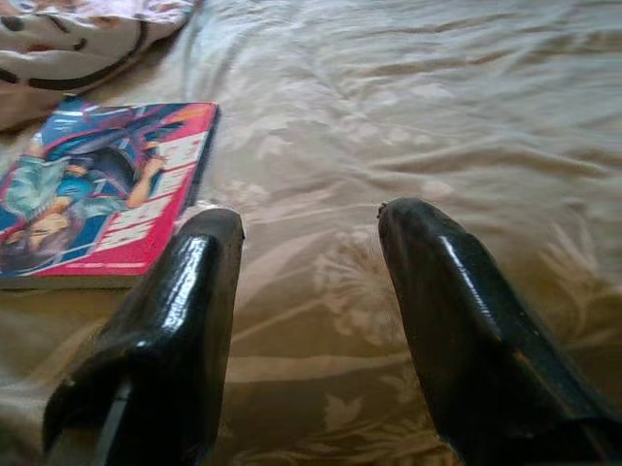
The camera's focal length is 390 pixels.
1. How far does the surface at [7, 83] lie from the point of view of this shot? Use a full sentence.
The camera sees the surface at [7, 83] at a depth of 14 inches.
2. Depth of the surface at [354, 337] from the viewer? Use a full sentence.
The image puts the surface at [354, 337] at a depth of 9 inches.
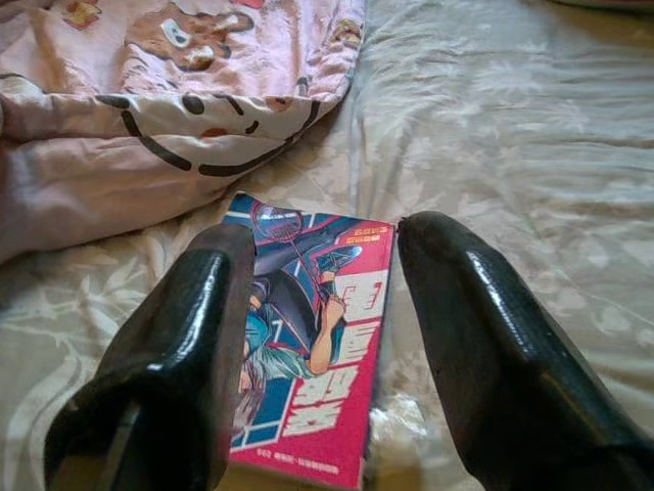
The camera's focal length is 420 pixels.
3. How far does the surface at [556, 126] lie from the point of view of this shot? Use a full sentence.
The camera sees the surface at [556, 126] at a depth of 18 inches.
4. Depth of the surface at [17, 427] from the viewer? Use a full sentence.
The image puts the surface at [17, 427] at a depth of 10 inches.
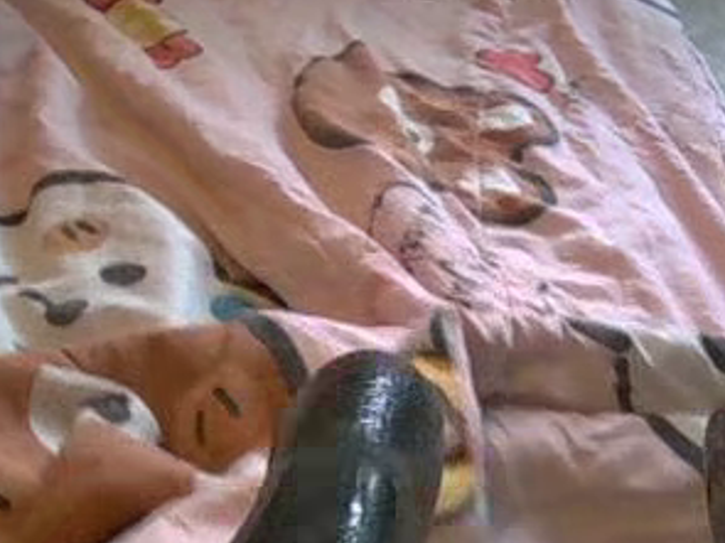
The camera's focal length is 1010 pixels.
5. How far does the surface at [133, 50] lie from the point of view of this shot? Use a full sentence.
The camera sees the surface at [133, 50] at a depth of 26 inches.
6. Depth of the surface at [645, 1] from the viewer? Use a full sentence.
The image puts the surface at [645, 1] at a depth of 36 inches.
